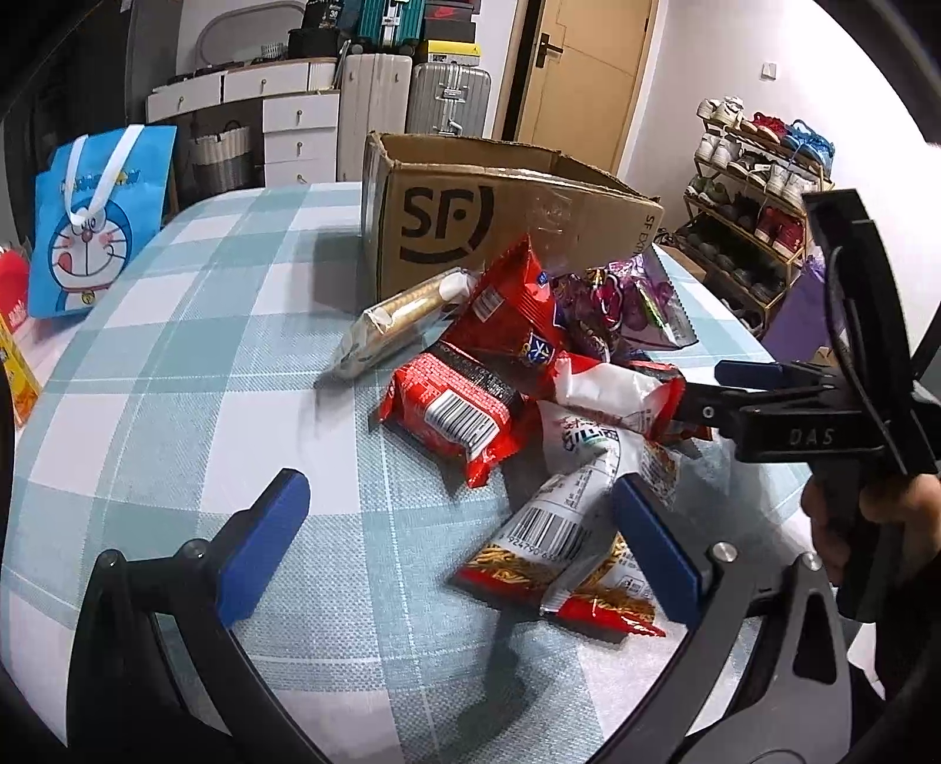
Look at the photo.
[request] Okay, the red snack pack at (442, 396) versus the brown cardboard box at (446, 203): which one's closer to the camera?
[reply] The red snack pack.
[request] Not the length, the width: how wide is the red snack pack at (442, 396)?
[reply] 6.4 cm.
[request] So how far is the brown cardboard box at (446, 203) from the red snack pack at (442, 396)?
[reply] 10.5 cm.
